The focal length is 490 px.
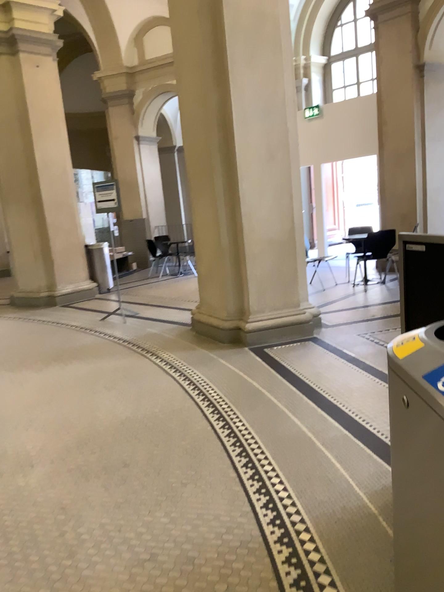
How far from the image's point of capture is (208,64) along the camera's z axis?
4590mm

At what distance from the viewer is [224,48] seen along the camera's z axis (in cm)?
439

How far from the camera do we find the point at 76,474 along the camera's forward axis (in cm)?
272

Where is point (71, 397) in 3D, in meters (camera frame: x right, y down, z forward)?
(-1.19, 0.81, 3.88)

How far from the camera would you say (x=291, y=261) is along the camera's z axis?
15.9 ft

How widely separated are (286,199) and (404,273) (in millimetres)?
2726

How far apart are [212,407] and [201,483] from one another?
37.3 inches

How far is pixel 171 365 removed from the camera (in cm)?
446

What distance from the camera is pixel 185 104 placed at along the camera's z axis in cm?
486

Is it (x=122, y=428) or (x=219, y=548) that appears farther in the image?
(x=122, y=428)

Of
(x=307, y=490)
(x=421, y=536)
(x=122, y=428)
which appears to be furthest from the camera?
(x=122, y=428)

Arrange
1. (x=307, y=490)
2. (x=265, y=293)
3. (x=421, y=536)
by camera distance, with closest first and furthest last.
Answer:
(x=421, y=536) < (x=307, y=490) < (x=265, y=293)

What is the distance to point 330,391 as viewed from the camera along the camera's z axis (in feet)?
11.6

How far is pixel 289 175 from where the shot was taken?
4.71m

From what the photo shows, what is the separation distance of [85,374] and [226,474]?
221 cm

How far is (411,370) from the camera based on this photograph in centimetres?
110

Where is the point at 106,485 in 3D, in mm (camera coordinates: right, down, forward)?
(-607, 997, 2570)

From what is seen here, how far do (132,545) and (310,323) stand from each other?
10.5ft

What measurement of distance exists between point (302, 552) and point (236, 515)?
0.38 metres

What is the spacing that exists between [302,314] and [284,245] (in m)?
0.72

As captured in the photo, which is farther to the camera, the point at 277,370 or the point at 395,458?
the point at 277,370

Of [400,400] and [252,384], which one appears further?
[252,384]

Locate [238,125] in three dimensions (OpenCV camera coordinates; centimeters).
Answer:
(14, -158, 459)
